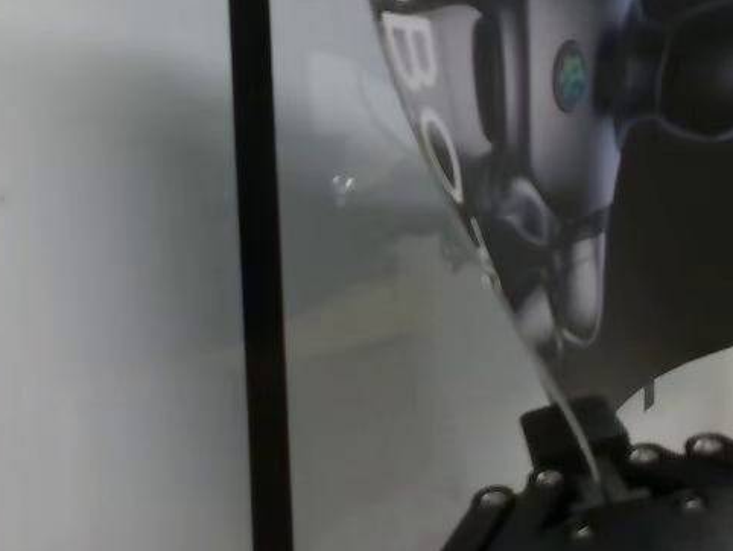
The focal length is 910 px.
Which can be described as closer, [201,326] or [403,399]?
[201,326]

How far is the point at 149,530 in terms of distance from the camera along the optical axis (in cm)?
21.3

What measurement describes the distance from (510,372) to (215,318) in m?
0.161

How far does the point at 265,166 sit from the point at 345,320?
55 millimetres

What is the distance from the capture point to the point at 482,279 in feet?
1.100

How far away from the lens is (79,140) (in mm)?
194

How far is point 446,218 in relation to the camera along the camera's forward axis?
0.313m

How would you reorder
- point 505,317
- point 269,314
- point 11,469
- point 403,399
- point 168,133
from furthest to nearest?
1. point 505,317
2. point 403,399
3. point 269,314
4. point 168,133
5. point 11,469

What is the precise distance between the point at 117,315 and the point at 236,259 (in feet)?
0.124

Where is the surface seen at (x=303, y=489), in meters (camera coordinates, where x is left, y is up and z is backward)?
(0.018, -0.059, -0.255)

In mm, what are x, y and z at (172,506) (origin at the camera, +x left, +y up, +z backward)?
(46, -55, -218)

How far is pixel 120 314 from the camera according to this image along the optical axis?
0.671 ft

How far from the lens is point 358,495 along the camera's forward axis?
10.84 inches

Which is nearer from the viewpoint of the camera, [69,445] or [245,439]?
[69,445]

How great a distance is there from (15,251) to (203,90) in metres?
0.062

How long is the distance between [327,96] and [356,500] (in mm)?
119

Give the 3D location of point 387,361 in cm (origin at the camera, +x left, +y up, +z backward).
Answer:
(-0.6, -2.7, -28.6)

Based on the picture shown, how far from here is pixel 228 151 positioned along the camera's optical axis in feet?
0.748

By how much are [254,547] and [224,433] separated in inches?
1.33

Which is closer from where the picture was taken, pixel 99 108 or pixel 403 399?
pixel 99 108

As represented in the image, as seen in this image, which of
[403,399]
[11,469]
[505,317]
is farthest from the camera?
[505,317]

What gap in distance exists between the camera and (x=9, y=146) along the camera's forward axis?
182 millimetres

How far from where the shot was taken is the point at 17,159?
18.3cm
